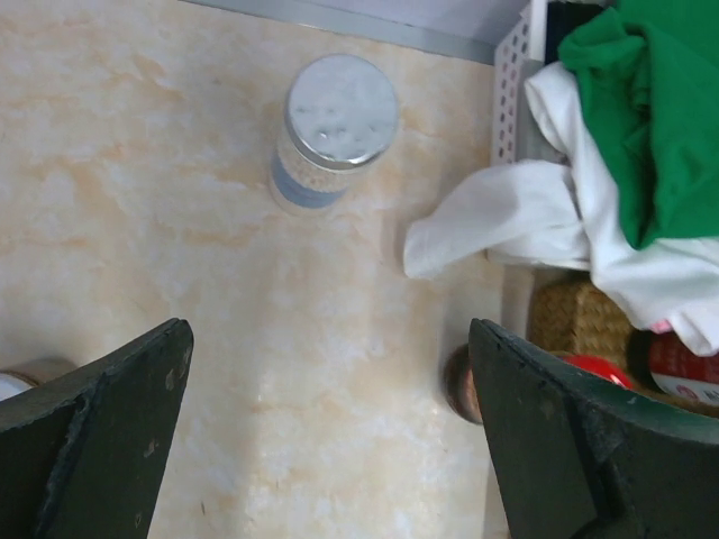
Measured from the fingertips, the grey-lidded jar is 13.6 cm away.
